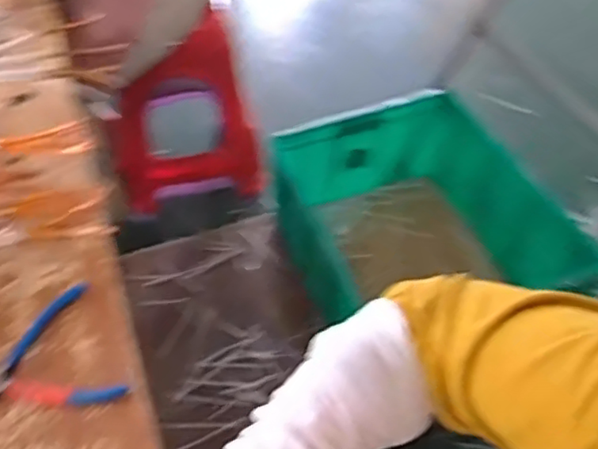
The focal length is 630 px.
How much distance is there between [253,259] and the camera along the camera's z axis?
1.400 metres

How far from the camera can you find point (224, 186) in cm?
165.3

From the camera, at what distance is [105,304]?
0.601 metres

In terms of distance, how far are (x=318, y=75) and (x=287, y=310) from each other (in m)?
1.293

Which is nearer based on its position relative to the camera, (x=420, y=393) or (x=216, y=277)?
(x=420, y=393)

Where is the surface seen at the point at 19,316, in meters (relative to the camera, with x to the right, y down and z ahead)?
(-0.276, 0.091, 0.590)

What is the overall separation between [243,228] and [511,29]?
3.318ft

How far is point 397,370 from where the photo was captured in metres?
0.397

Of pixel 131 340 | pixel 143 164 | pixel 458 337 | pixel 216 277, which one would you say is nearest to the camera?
pixel 458 337

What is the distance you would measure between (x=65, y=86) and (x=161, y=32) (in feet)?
1.967

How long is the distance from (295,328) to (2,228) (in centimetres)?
69.8

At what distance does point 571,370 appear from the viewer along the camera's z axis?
1.031ft

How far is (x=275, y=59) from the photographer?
7.571 ft

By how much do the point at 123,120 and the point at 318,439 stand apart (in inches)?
50.81

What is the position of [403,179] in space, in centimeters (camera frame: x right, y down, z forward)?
(22.4, -9.7, 146.1)

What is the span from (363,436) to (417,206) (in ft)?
3.715

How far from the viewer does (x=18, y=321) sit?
58.4 centimetres

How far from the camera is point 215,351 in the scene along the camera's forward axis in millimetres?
1246

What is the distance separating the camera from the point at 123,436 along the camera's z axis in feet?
1.674

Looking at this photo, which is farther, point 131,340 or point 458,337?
point 131,340

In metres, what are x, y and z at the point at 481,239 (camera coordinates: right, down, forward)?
(0.394, 0.035, 1.482)

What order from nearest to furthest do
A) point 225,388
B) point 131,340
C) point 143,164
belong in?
point 131,340, point 225,388, point 143,164

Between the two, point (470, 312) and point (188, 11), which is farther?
point (188, 11)
